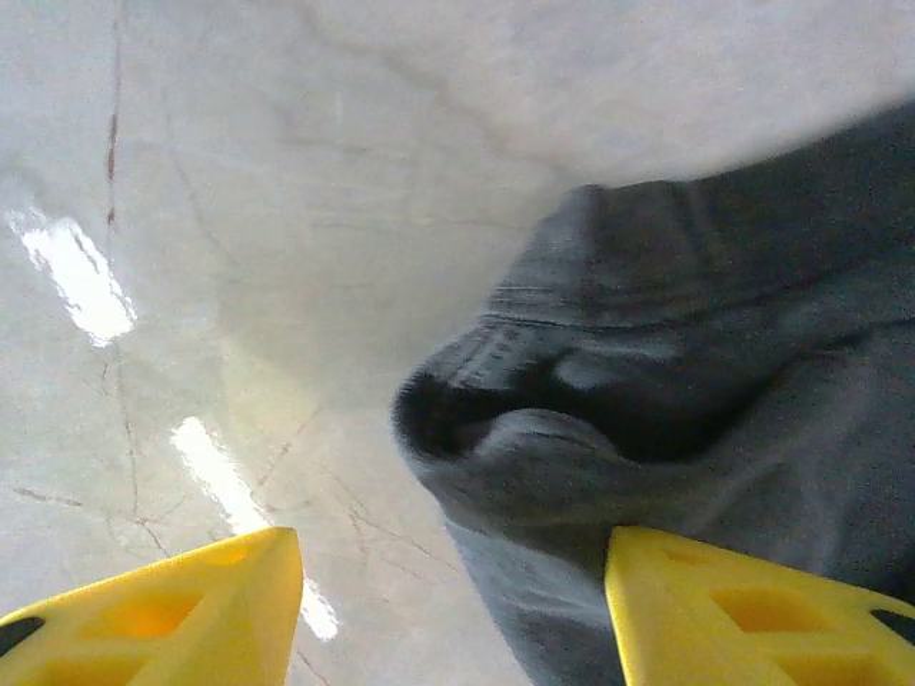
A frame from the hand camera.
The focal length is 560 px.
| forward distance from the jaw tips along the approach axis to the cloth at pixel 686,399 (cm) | 1.8 |
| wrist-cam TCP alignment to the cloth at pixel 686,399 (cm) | 4.2 right / 1.9 up |
